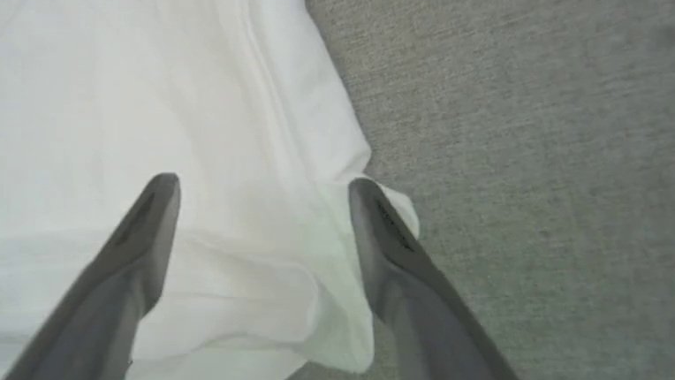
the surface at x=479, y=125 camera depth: 0.12 meters
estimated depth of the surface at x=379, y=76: 0.13 meters
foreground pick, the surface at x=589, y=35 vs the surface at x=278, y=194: the surface at x=589, y=35
